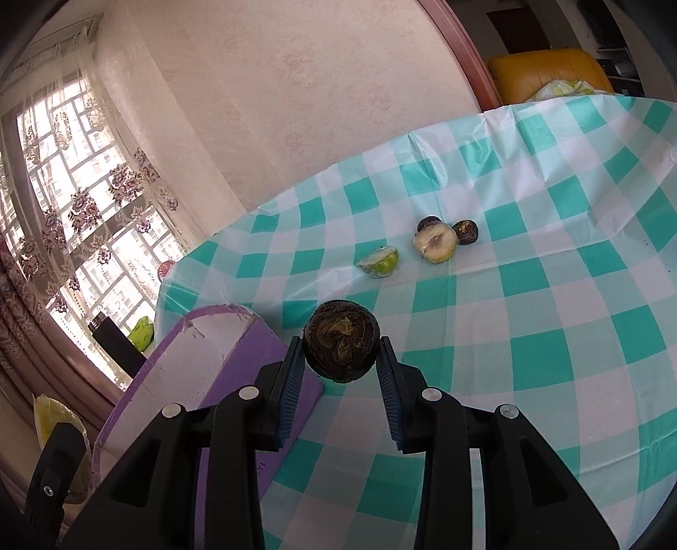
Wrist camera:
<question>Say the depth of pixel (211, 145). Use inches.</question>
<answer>29.3 in</answer>
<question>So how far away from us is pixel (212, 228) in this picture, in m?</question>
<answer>0.995 m</answer>
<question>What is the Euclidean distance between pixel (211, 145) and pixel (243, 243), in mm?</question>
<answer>520 mm</answer>
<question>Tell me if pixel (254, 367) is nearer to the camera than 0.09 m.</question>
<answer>no</answer>
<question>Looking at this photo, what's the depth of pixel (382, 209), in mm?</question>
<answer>435 mm</answer>
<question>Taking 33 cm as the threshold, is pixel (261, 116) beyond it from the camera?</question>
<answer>yes</answer>
